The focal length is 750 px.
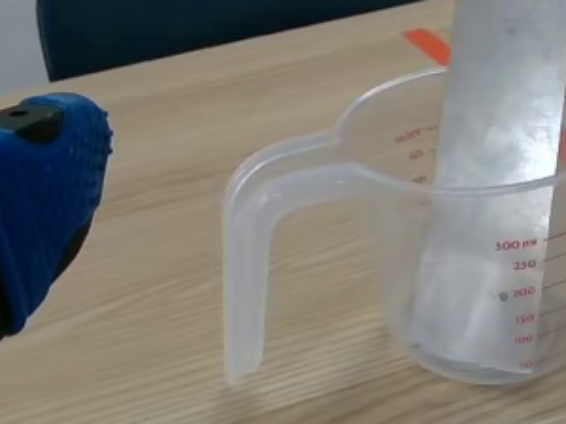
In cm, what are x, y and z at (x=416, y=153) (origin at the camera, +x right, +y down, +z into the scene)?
(5.0, -2.2, 27.6)

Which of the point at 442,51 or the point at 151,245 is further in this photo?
the point at 442,51

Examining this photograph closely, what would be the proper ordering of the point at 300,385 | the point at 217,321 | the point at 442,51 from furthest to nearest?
the point at 442,51, the point at 217,321, the point at 300,385

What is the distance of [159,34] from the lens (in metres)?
0.724

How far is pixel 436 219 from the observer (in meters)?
0.206

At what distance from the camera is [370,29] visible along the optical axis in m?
0.579

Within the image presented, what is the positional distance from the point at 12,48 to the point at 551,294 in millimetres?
1030

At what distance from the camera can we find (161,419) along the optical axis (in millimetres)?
267

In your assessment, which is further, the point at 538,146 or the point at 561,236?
the point at 538,146

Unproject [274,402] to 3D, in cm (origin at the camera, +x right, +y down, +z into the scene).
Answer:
(-0.2, 6.5, 26.5)

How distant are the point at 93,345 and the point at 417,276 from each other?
0.145 m

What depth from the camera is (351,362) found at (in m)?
0.275

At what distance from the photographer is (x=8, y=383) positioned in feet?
0.972

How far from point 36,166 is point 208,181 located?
1.004ft

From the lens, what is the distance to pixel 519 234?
0.204m

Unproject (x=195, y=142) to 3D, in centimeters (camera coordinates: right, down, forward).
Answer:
(-5.2, -4.3, 45.0)

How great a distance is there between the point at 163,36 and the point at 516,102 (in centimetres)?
52.9

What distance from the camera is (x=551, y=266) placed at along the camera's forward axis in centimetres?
21.3

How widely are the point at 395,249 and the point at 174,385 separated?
0.104 meters

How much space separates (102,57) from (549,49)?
53.2 cm

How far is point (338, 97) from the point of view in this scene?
0.476m

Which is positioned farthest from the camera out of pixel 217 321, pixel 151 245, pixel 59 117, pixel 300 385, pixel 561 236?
pixel 151 245

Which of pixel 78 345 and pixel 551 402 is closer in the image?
pixel 551 402
